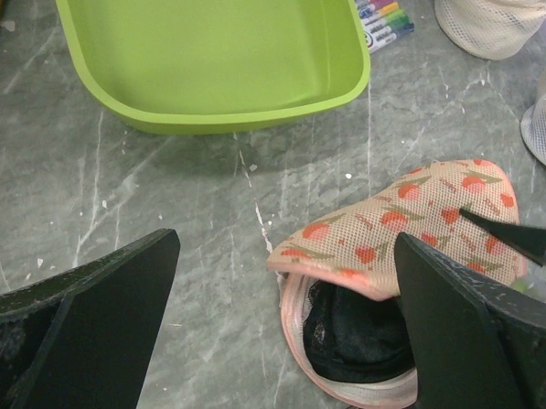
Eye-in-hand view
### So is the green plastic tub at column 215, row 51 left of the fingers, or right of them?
Left.

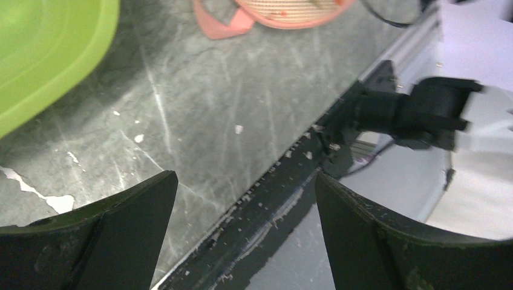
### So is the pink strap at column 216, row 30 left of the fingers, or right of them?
Left.

